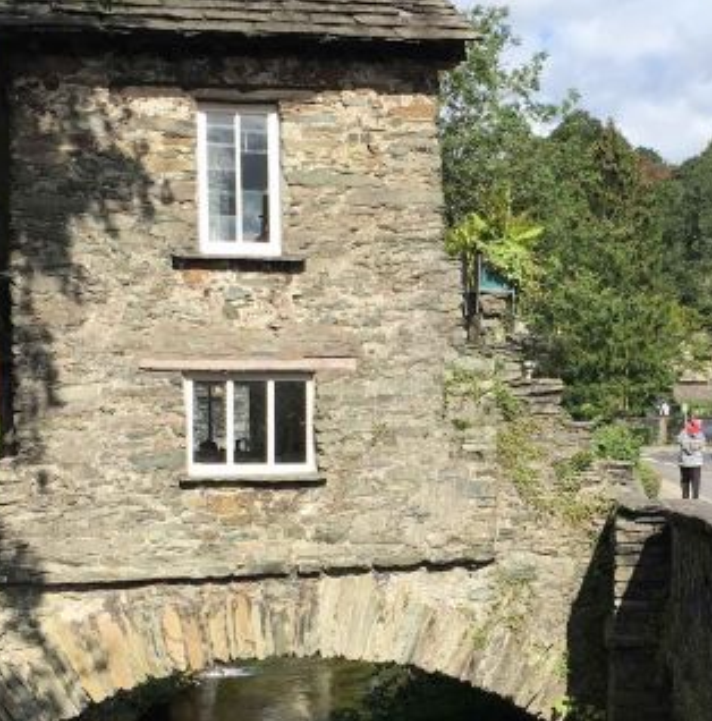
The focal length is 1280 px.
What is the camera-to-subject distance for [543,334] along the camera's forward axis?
35131mm

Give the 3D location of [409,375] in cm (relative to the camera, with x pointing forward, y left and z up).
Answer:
(1353, -56, -16)

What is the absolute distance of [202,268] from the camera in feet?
43.6

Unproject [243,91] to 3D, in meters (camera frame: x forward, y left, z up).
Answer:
(13.41, 1.14, 2.72)

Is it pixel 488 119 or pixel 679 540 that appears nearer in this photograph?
pixel 679 540

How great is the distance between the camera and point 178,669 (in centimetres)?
1306

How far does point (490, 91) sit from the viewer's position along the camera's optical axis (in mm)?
34563

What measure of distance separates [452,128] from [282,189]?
21.9 meters

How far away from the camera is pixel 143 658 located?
12.8m

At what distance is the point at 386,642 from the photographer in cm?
1323

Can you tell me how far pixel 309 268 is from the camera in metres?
13.4

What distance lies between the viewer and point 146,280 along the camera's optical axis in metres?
13.2

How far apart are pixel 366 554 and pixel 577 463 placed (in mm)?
2503

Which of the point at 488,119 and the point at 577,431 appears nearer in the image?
the point at 577,431

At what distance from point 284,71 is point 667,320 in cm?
3970

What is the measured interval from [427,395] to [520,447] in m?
1.16

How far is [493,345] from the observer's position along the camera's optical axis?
1389cm

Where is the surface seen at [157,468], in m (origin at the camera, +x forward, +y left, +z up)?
(13.14, 2.02, -1.10)

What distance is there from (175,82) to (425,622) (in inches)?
240

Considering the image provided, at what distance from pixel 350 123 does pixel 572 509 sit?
4683 mm
